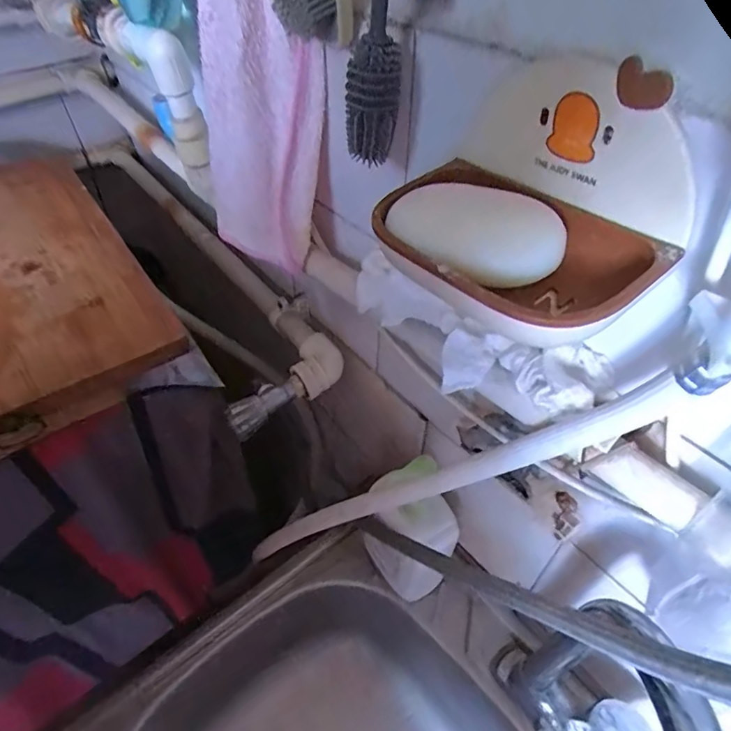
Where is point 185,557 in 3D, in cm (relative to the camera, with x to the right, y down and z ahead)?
(-21.3, 22.7, 58.4)

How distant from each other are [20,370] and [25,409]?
0.116 ft

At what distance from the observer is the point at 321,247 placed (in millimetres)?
430

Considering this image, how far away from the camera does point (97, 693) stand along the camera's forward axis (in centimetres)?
44.1

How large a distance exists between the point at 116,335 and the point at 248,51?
230 mm

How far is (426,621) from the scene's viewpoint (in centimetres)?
48.9

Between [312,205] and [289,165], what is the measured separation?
0.131 ft

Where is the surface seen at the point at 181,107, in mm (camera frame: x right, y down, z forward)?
(-188, -264, 505)

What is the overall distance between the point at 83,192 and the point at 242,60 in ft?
0.860

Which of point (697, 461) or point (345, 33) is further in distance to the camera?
point (345, 33)

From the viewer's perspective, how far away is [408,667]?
1.872ft

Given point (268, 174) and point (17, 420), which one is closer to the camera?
point (17, 420)

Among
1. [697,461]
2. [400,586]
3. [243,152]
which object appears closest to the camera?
[697,461]

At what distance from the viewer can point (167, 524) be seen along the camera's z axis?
541mm

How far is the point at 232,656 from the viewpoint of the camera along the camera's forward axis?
0.536 meters

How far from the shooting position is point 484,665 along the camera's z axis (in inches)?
18.15

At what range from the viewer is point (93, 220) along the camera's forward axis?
0.464m

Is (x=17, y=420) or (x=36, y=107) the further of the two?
(x=36, y=107)

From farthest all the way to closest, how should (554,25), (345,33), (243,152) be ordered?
1. (243,152)
2. (345,33)
3. (554,25)

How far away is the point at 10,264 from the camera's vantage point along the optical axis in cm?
42.2

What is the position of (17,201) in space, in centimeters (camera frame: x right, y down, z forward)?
(-33.9, -16.0, 48.1)

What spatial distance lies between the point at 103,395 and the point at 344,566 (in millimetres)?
301

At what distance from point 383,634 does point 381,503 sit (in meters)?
0.280
